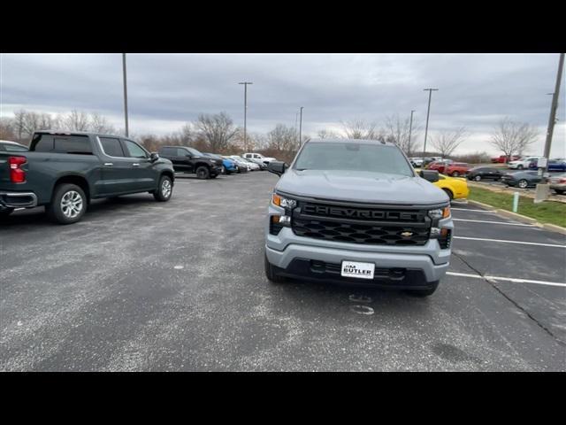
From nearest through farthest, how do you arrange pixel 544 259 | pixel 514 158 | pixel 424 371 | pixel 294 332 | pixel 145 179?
pixel 424 371
pixel 294 332
pixel 544 259
pixel 145 179
pixel 514 158

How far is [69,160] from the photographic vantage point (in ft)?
20.5

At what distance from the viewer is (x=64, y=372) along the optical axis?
220cm

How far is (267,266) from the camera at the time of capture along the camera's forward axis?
362 cm

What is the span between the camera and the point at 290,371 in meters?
2.31

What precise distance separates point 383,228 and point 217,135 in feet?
197

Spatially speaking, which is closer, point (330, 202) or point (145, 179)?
point (330, 202)

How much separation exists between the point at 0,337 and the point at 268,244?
2389 mm

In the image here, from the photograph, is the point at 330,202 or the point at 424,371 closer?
the point at 424,371

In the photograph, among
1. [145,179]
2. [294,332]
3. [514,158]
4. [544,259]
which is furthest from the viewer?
[514,158]

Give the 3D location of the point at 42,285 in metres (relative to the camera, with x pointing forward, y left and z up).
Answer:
(3.58, 2.79, -0.84)

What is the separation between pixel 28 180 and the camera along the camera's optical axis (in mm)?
5547

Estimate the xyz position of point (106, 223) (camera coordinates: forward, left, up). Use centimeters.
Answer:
(660, 376, -24)

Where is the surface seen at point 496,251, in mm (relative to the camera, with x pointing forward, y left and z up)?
(5789, -3996, -736)

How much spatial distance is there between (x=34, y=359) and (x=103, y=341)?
0.45 m

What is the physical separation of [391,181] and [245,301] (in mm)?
2140

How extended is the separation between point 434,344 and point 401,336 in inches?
11.0

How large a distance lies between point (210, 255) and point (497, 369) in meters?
3.77

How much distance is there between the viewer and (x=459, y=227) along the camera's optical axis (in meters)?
8.03

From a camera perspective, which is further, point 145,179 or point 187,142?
point 187,142

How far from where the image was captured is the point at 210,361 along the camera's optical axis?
7.76ft

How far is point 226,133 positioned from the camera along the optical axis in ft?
195

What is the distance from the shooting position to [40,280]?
3.72 meters
